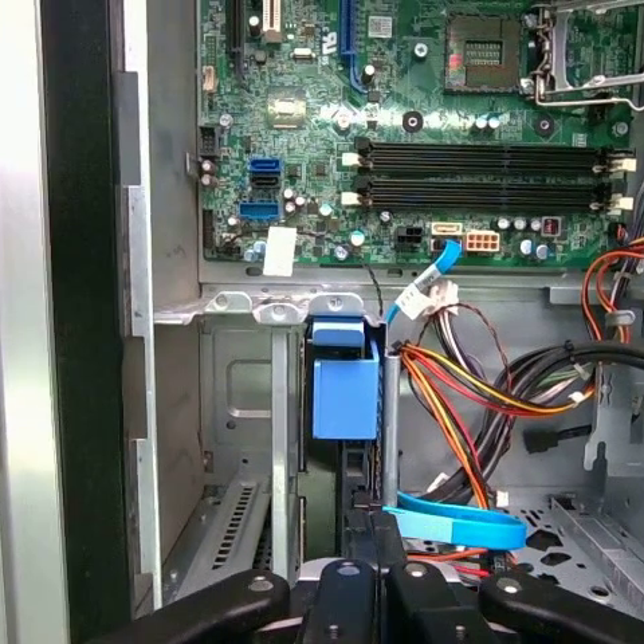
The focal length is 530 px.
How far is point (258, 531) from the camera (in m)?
0.260
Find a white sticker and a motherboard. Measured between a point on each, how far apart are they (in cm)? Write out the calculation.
White sticker: pixel (282, 238), depth ≈ 25.0 cm
Motherboard: pixel (379, 128), depth ≈ 29.9 cm
Offset in the image plane ≈ 8.6 cm
Depth offset = 29.9 - 25.0 = 4.9 cm
Distance = √(offset in the image plane² + depth offset²) = √(8.6² + 4.9²) = 9.9 cm
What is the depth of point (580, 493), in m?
0.339
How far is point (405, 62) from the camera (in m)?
0.296
